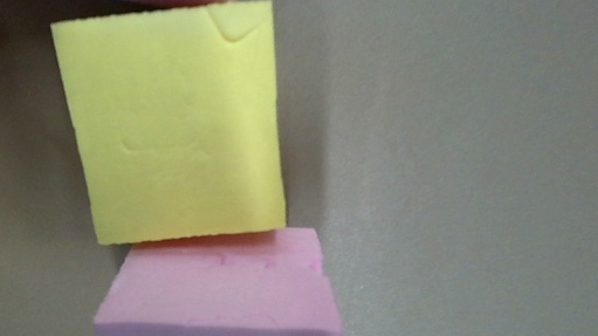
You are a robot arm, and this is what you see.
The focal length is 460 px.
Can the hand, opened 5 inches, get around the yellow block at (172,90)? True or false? true
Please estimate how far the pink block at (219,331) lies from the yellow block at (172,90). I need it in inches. Roughly 2.6 inches.
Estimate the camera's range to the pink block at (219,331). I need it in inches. That's 4.4 inches.
